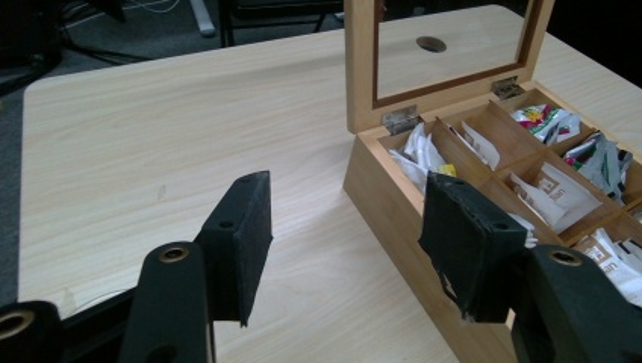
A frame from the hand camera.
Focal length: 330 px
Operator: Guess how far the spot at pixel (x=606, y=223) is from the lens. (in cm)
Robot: Approximately 25 cm.
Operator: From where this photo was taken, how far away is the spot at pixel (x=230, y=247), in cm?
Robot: It's roughly 7 cm from the lens.
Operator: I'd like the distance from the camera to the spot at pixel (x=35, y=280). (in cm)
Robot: It's 25 cm away.
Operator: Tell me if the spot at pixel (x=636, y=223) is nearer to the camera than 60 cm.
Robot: yep
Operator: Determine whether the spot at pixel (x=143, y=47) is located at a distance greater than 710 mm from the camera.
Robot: yep
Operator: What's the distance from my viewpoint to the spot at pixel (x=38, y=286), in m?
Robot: 0.25 m.
